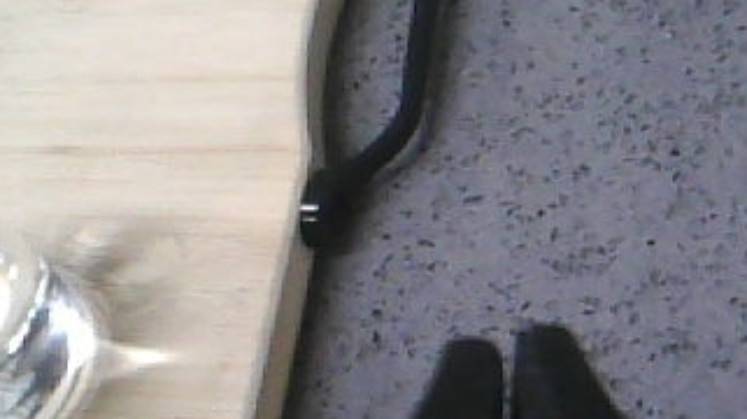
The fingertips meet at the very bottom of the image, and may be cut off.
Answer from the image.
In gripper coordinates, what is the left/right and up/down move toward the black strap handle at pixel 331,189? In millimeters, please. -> Move the gripper 40 millimeters to the left and 34 millimeters down.
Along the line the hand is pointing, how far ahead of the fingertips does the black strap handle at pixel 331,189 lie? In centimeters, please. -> Something like 12.9 centimeters.
